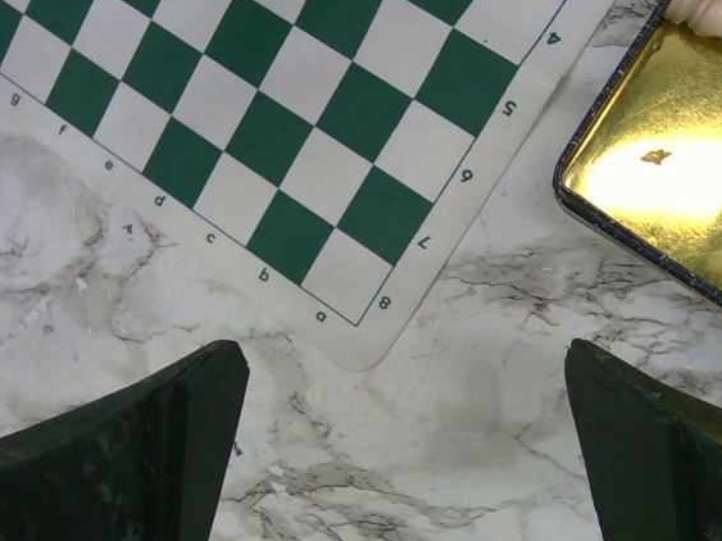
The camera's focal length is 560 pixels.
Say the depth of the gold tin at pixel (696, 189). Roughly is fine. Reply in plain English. Close to 9 inches.
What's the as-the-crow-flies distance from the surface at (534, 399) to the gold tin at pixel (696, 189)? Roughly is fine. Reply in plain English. Roughly 5 inches.
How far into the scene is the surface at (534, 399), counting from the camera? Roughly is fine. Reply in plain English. The surface at (534, 399) sits about 10 inches away.
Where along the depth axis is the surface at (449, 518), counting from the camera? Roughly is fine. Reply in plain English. Roughly 11 inches from the viewpoint.
